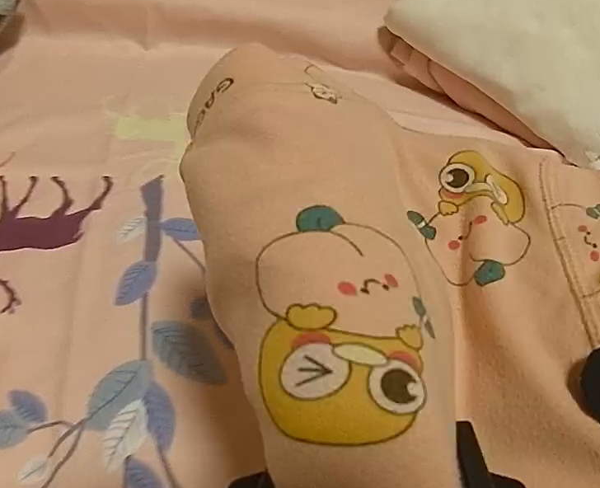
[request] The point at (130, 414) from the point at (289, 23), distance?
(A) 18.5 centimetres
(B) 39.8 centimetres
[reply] B
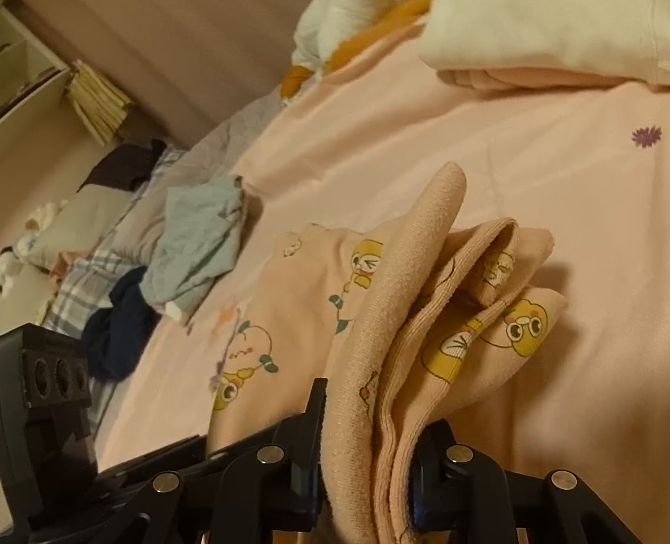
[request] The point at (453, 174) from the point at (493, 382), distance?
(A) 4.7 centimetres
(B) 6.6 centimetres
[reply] B
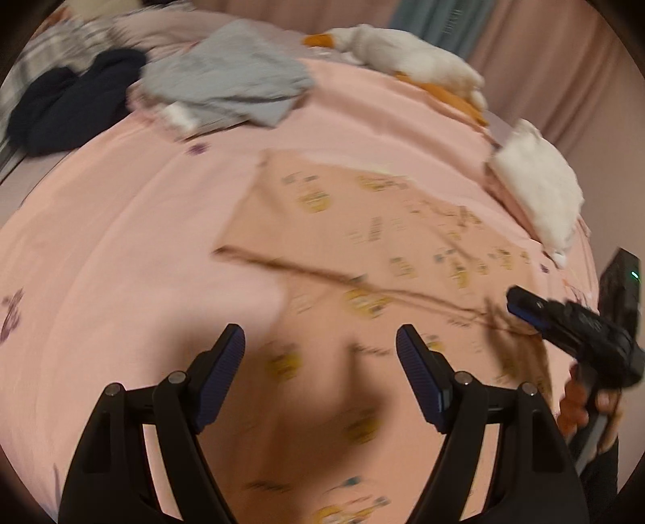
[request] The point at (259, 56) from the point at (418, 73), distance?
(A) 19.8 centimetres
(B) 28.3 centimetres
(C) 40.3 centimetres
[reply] C
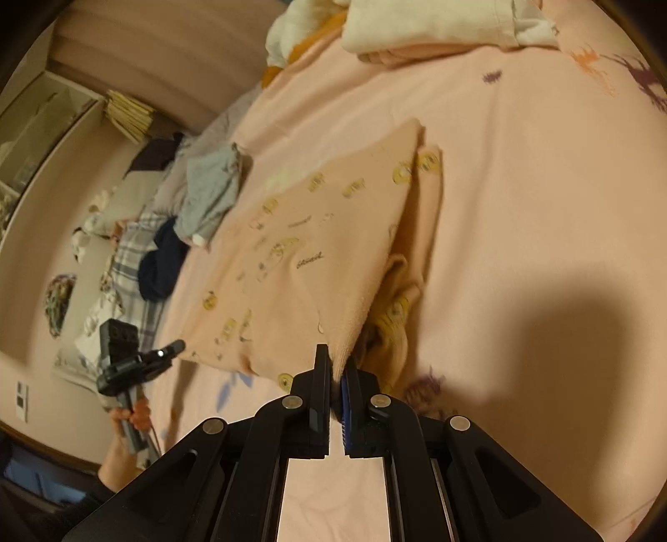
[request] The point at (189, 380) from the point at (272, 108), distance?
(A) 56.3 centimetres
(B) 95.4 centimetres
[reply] A
